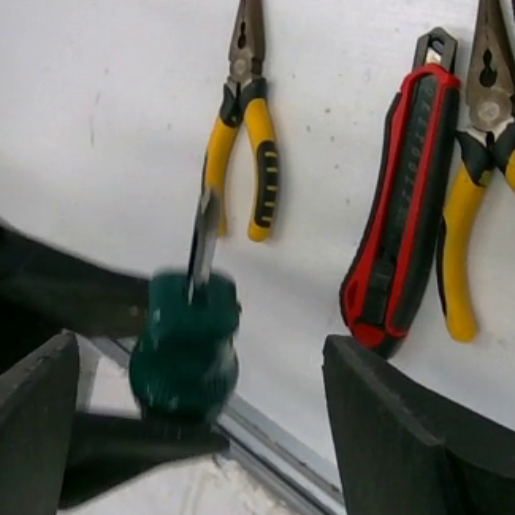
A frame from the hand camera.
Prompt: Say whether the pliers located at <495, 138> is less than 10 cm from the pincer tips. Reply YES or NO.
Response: NO

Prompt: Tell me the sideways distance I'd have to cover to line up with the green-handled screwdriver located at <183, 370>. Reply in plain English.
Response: I need to move sideways to line up with the green-handled screwdriver, and the move is 0.4 cm to the left.

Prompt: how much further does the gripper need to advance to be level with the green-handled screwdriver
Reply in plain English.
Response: Measured along the approach axis, the fingertips are short of the green-handled screwdriver by 1.4 cm.

